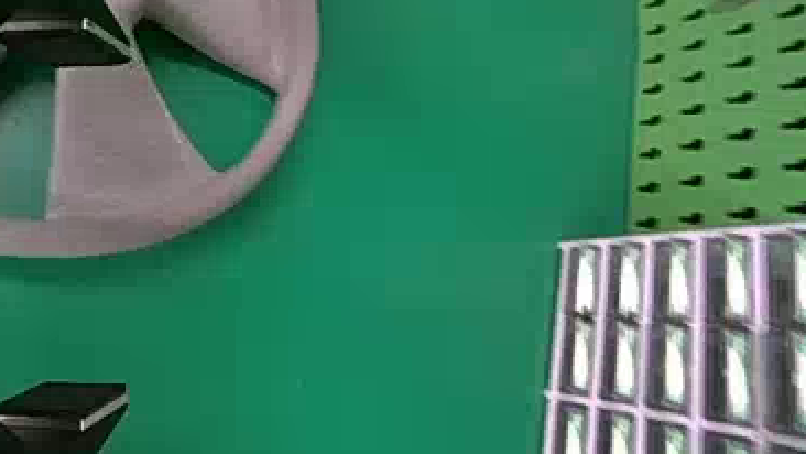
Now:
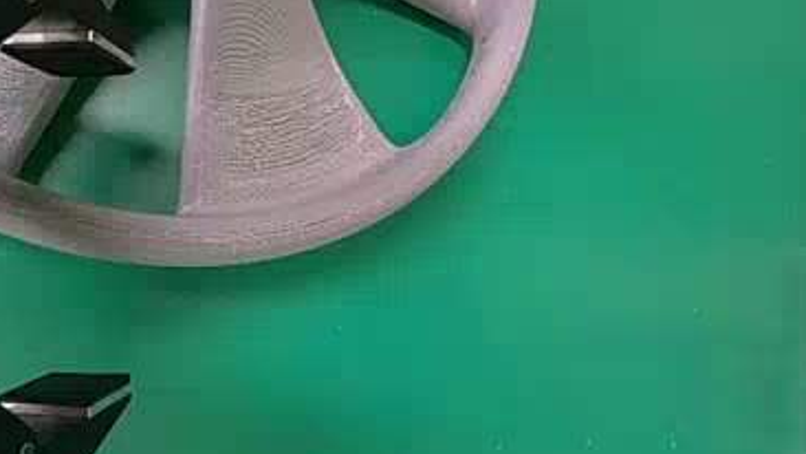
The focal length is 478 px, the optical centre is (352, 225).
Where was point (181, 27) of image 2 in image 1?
[47, 81]
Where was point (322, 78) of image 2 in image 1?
[157, 121]
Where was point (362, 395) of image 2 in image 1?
[194, 352]
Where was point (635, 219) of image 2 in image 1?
[410, 223]
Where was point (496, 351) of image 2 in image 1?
[301, 319]
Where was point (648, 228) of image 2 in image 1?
[420, 229]
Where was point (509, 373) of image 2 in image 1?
[311, 335]
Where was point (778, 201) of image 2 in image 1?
[520, 210]
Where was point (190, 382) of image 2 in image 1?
[55, 345]
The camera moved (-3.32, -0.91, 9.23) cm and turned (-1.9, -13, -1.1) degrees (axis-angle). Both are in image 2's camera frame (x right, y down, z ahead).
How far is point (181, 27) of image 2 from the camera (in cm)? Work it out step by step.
Same point in image 1: (47, 81)
Lens distortion: small
Without the rotation = (47, 81) rotated by (1.9, 13, 1.1) degrees = (183, 75)
Disparity in y = 75 - 27 = 48 px
Pixels from centre = 75 - 225 = -150 px
Depth = (focal length * move down - pixels from centre * move ahead) / disparity = (478 * (-0.91) - (-150) * 9.23) / 48 = (-434.98 - (-1384.5)) / 48 = 949.52 / 48 = 19.8 cm
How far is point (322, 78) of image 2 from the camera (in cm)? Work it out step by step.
Same point in image 1: (157, 121)
Lens distortion: small
Without the rotation = (157, 121) rotated by (1.9, 13, 1.1) degrees = (276, 109)
Disparity in x = 276 - 322 = -46 px
Pixels from centre = 276 - 352 = -76 px
Depth = (focal length * move right - pixels from centre * move ahead) / disparity = (478 * (-3.32) - (-76) * 9.23) / (-46) = (-1586.96 - (-701.48)) / (-46) = -885.48 / (-46) = 19.2 cm
